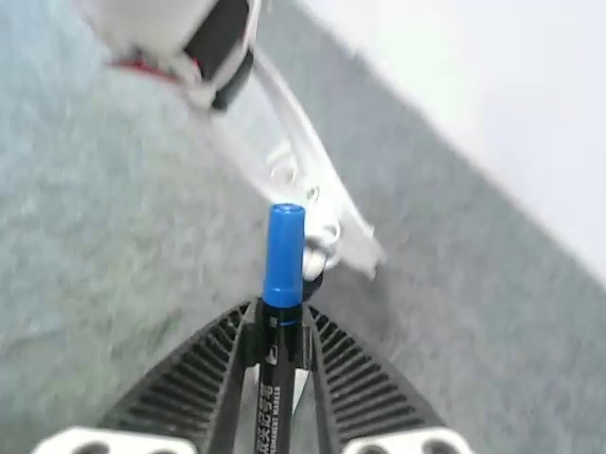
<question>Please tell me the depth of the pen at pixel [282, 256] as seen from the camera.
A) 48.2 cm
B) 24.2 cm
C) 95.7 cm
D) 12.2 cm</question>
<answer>D</answer>
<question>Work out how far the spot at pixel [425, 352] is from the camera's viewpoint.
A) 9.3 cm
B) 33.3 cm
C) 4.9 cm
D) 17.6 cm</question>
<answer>B</answer>
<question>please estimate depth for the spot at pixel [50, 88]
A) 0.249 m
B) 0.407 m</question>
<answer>B</answer>
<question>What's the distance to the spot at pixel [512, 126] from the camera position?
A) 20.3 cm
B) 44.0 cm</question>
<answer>B</answer>
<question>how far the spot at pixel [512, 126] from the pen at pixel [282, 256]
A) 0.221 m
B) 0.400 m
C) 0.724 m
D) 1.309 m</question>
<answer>B</answer>
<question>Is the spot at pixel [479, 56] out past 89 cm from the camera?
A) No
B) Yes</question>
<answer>A</answer>
